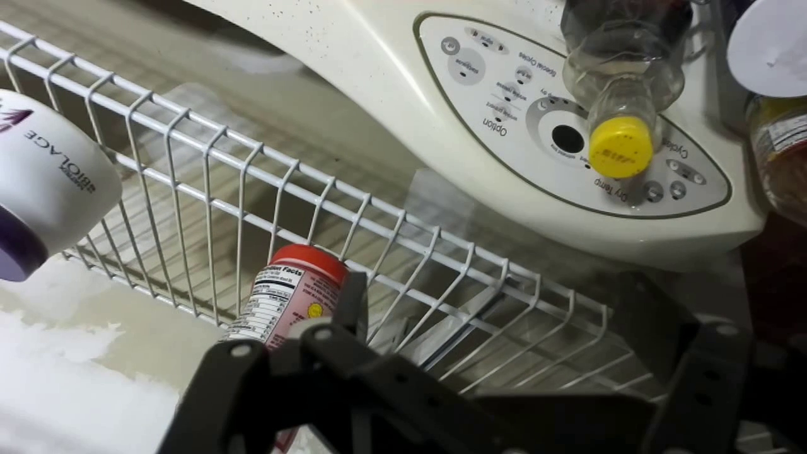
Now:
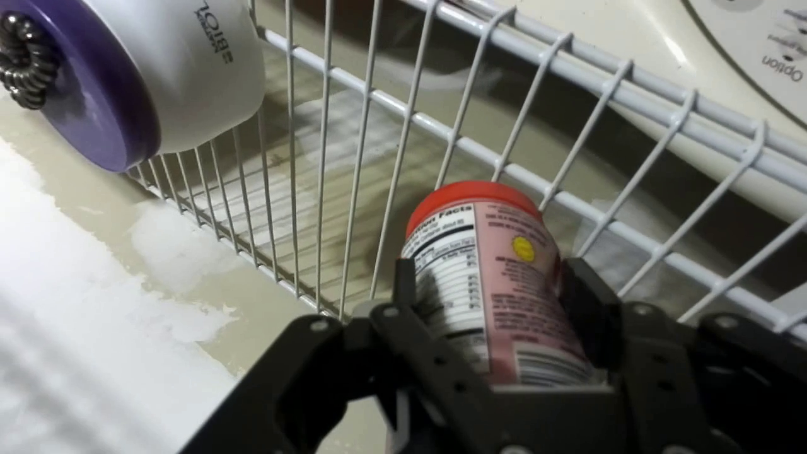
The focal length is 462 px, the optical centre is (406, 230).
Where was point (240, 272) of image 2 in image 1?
[115, 291]
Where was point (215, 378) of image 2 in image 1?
[117, 385]
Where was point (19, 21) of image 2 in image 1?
out of view
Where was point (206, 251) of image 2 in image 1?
[76, 277]
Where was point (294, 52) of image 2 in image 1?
[144, 172]
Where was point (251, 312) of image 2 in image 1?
[135, 324]
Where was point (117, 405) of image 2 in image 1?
[33, 427]
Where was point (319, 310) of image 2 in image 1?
[197, 312]
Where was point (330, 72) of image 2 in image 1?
[177, 187]
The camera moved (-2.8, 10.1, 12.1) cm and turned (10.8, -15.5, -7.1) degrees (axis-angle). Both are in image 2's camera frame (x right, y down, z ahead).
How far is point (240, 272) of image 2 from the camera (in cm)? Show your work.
Match in image 1: (115, 291)
Lens distortion: small
Corrected for the turn = (115, 291) rotated by (-10.8, 15.5, 7.1) degrees = (251, 343)
Shift in y = 343 − 272 = 71 px
Pixels from centre = 343 − 230 = 113 px
Depth = (focal length × move down − pixels from centre × move ahead) / shift = (462 × 10.1 − 113 × 12.1) / 71 = (4666.2 − 1367.3) / 71 = 3298.9 / 71 = 46.5 cm
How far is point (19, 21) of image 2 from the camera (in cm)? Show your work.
Match in image 1: out of view, so can't triangulate
Depth ≈ 18.8 cm
